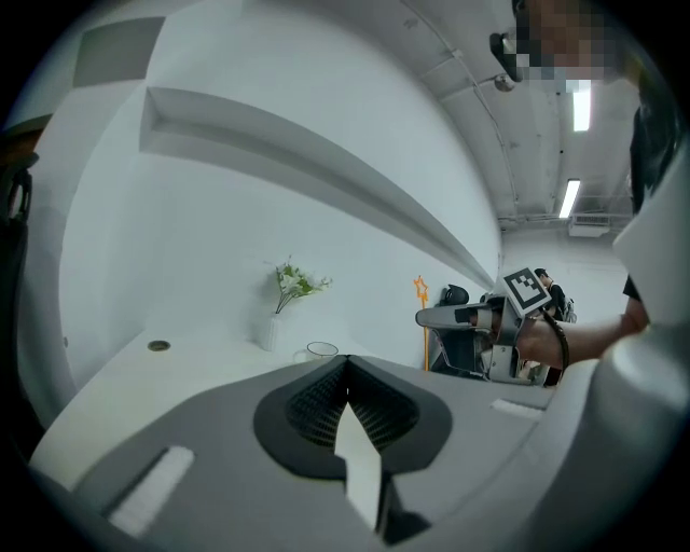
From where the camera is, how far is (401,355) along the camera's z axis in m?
1.008

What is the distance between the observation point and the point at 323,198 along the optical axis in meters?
0.636

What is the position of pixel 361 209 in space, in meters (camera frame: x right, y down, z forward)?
(0.081, -0.317, 0.752)

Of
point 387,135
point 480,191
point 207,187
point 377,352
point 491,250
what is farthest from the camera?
point 491,250

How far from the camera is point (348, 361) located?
9.8 cm

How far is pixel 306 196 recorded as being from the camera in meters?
0.594

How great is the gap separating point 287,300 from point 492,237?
332.6 cm

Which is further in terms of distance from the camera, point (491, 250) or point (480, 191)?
point (491, 250)

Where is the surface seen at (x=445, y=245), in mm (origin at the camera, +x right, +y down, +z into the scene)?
(873, -259, 1269)

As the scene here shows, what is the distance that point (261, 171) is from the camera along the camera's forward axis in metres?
0.488

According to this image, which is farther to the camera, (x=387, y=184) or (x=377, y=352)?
(x=377, y=352)

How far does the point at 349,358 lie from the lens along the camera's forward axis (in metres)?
0.099

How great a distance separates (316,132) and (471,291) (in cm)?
252.4

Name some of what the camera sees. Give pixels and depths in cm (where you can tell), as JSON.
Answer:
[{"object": "star stick", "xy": [421, 291]}, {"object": "cup", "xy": [320, 350], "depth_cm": 37.6}]

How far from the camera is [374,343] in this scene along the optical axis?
84.6 cm

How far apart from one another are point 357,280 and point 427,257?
2.252ft

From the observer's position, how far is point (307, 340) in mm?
623

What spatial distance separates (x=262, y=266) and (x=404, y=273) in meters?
0.787
